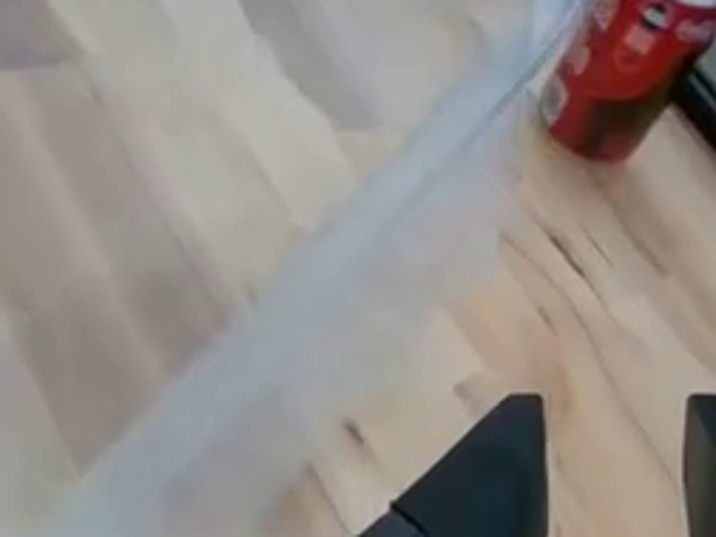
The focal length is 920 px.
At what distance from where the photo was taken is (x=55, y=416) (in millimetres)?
387

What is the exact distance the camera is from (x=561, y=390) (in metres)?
0.439

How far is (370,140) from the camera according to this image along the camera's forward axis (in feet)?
1.644

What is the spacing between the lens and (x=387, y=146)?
0.501 m

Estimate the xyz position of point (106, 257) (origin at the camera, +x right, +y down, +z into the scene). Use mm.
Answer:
(-107, -5, 430)

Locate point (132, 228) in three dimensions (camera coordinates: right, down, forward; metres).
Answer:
(-0.099, -0.018, 0.441)

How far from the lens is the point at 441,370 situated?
43.2cm

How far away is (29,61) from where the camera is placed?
48.2 centimetres

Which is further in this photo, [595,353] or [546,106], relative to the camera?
[546,106]

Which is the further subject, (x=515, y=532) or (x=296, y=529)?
(x=296, y=529)

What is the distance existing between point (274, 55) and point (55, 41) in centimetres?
10.7

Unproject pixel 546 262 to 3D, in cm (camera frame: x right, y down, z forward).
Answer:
(10.1, -0.3, 48.0)

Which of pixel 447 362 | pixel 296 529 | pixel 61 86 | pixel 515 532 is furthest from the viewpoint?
pixel 61 86

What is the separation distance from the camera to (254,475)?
1.272 ft

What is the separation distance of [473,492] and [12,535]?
12.75 inches

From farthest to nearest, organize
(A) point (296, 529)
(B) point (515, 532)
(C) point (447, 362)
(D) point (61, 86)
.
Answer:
(D) point (61, 86), (C) point (447, 362), (A) point (296, 529), (B) point (515, 532)

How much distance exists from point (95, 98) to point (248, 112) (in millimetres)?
72

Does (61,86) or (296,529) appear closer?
(296,529)

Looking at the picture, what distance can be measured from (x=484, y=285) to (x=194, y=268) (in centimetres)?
13.9

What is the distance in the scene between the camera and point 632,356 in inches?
18.02

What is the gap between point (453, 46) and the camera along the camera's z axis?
555 millimetres

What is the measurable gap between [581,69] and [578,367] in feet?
0.526

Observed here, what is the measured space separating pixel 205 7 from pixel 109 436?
0.253m
